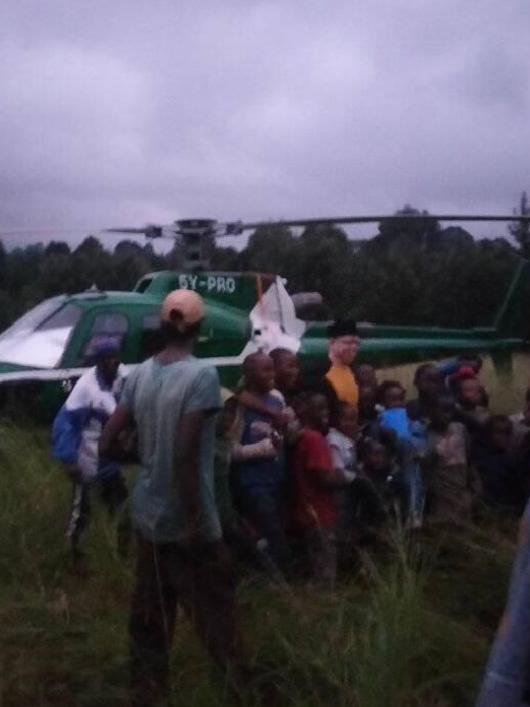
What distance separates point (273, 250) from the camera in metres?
16.9

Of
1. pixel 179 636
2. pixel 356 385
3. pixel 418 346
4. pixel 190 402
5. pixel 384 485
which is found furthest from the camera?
pixel 418 346

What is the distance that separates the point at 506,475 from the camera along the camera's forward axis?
5.95 m

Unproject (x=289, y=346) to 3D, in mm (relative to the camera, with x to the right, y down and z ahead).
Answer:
(231, -67, 10853)

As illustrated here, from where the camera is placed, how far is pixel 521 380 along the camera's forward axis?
10580 mm

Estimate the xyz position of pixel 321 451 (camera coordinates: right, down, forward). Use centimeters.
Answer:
(29, 50, 588)

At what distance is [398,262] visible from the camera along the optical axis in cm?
1411

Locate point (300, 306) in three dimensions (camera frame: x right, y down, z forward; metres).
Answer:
(0.35, -0.46, 11.37)

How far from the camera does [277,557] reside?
5629 mm

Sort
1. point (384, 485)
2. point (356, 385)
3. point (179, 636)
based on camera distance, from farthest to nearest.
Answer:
point (356, 385)
point (384, 485)
point (179, 636)

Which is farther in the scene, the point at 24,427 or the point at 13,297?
the point at 13,297

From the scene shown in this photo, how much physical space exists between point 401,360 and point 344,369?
4.90m

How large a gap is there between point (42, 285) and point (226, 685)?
10.2 metres

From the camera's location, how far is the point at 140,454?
14.2 feet

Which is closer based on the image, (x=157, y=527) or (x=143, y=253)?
(x=157, y=527)

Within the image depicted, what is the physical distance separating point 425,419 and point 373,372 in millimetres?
1039

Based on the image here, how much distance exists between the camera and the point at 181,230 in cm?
963

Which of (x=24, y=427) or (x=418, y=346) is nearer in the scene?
(x=24, y=427)

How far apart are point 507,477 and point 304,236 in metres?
10.9

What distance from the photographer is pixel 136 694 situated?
410 centimetres

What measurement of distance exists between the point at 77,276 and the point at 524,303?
223 inches

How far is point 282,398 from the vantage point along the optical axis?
635 centimetres

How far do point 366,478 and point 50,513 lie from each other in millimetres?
2137
